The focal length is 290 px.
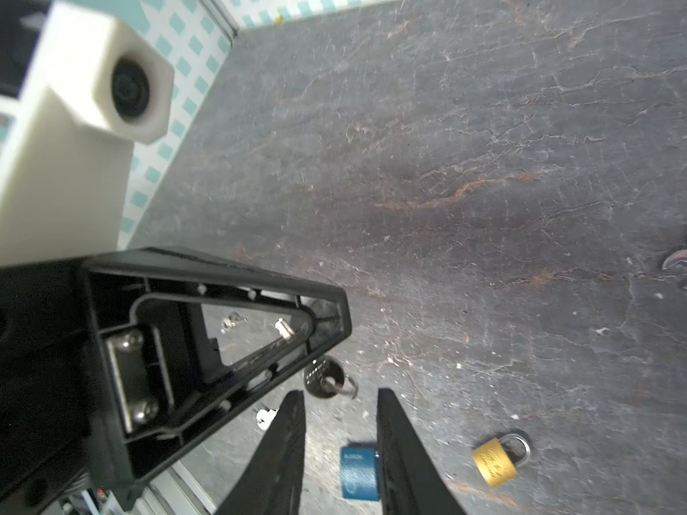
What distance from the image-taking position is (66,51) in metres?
0.081

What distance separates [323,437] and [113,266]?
282mm

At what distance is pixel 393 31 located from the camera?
17.28 inches

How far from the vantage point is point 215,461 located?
0.347 metres

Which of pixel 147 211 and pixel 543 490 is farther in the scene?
pixel 147 211

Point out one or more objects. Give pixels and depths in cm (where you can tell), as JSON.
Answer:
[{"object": "blue padlock", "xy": [358, 473], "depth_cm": 26.5}, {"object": "dark padlock", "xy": [323, 379]}]

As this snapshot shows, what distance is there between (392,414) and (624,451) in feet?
0.801

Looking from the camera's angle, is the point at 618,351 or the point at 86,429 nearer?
the point at 86,429

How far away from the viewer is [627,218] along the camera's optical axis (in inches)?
9.79

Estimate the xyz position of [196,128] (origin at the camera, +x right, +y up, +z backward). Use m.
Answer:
(-0.317, 0.260, -0.609)

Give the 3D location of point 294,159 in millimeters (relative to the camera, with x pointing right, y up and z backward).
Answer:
(-77, 145, -447)

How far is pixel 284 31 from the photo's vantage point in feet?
1.892

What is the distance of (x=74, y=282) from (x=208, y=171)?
1.684ft

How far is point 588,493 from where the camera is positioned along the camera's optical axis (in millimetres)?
213

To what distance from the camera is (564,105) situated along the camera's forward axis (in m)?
0.298

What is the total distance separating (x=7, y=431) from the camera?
2.85 inches

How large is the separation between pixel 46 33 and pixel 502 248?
12.58 inches

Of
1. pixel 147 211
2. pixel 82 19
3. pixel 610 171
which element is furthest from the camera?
pixel 147 211
